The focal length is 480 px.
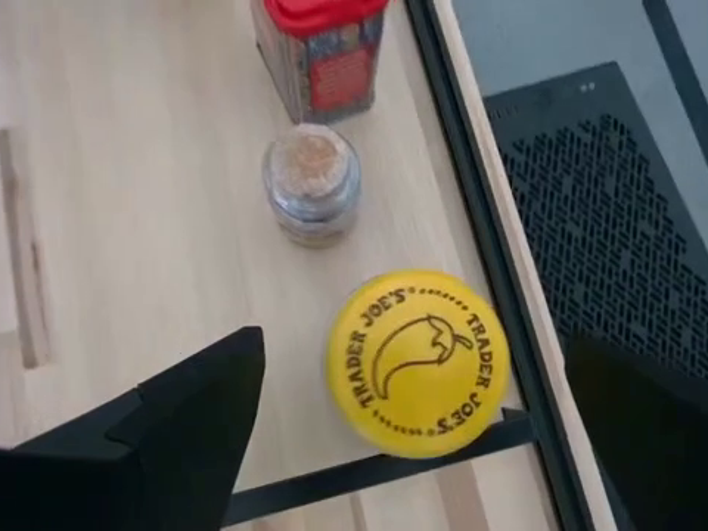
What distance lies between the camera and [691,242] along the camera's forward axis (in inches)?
21.80

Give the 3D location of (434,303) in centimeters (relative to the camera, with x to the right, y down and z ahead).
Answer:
(2.1, 1.0, 12.4)

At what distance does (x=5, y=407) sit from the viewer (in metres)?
0.354

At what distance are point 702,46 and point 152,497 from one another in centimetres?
172.6

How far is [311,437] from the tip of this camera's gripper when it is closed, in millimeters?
130

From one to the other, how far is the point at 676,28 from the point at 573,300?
4.079 feet

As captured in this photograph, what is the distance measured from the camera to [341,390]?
0.396 ft

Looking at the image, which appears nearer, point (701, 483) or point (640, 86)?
point (701, 483)

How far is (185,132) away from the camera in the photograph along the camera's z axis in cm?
24.8

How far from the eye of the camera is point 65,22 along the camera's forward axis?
10.16 inches

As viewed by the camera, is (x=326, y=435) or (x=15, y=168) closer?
(x=326, y=435)

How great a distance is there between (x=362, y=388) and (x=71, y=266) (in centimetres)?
17.8

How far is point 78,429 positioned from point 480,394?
0.090 metres

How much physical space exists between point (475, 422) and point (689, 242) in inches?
22.64

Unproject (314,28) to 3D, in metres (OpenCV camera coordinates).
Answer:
(-0.014, -0.086, 0.175)

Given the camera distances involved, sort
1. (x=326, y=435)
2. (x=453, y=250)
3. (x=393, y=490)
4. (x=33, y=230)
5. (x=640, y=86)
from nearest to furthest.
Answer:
(x=326, y=435) → (x=453, y=250) → (x=393, y=490) → (x=33, y=230) → (x=640, y=86)

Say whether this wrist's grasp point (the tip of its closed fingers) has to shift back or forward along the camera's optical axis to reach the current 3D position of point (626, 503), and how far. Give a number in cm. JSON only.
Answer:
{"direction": "back", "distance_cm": 2.5}

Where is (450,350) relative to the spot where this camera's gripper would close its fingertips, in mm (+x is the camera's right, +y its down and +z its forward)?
(10, 2, 13)

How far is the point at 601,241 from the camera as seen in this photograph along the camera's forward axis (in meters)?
0.549

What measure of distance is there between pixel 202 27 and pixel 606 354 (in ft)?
0.852

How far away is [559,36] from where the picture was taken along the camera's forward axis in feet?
4.233

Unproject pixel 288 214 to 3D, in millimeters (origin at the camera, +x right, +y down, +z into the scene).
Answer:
(-27, -21, 196)

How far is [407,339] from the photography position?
0.121m

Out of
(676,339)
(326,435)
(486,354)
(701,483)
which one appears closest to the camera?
(701,483)

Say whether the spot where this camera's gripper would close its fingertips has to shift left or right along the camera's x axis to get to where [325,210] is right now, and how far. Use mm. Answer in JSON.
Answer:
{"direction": "left", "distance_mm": 26}

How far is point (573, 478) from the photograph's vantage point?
13.59 inches

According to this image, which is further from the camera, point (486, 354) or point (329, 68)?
point (329, 68)
